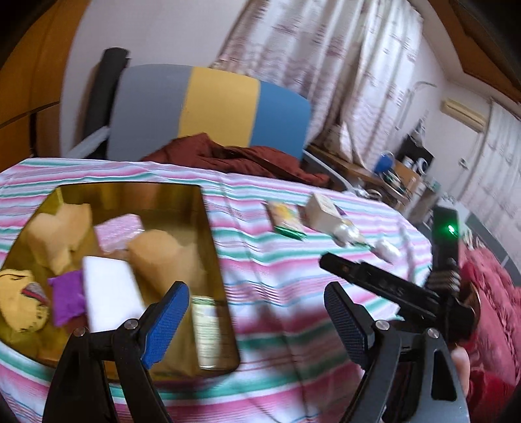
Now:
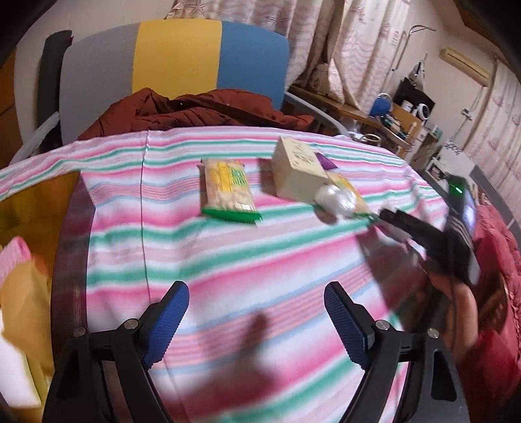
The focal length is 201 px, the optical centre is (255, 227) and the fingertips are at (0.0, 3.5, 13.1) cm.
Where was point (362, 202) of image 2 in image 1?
[362, 237]
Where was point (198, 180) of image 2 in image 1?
[264, 212]
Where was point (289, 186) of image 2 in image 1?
[320, 222]
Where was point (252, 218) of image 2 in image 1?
[301, 236]
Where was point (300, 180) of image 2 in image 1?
[326, 219]
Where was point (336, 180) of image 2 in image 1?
[346, 222]
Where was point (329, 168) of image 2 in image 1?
[342, 214]
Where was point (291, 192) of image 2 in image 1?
[320, 226]
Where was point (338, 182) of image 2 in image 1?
[347, 223]
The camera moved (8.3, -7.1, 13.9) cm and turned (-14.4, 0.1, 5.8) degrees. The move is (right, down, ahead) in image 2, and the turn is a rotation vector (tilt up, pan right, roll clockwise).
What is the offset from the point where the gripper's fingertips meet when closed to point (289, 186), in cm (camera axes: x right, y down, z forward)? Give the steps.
Same point in image 1: (320, 222)
Lens distortion: too large to triangulate
Depth ≈ 24.3 cm
Right of the camera = (x − centre x) × depth / focal length = (289 − 255) × 24.3 / 201 = 4.1 cm
Down from the camera = (y − centre y) × depth / focal length = (186 − 227) × 24.3 / 201 = -5.0 cm
Offset = (right, down, depth) − fingertips = (4.1, -5.0, 24.3) − (0.0, 3.5, 13.1) = (4.1, -8.5, 11.2) cm
Would closing now pinch that exact spot? no
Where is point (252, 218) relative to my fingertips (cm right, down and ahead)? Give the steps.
Same point in image 1: (301, 236)
Lens distortion: small
Corrected for the turn = (301, 236) rotated by (14.4, -0.1, -5.8) degrees = (300, 180)
Disparity in x = 300 − 252 = 48 px
Pixels from centre = 300 − 255 = 45 px
Depth = (focal length × move right − pixels from centre × move ahead) / disparity = (201 × 8.3 − 45 × 13.9) / 48 = (1668.3 − 625.5) / 48 = 1042.8 / 48 = 21.7 cm
Right of the camera = (x − centre x) × depth / focal length = (252 − 255) × 21.7 / 201 = -0.3 cm
Down from the camera = (y − centre y) × depth / focal length = (218 − 227) × 21.7 / 201 = -1.0 cm
Offset = (right, down, depth) − fingertips = (-0.3, -1.0, 21.7) − (0.0, 3.5, 13.1) = (-0.3, -4.5, 8.6) cm
Would closing now pinch that exact spot? no
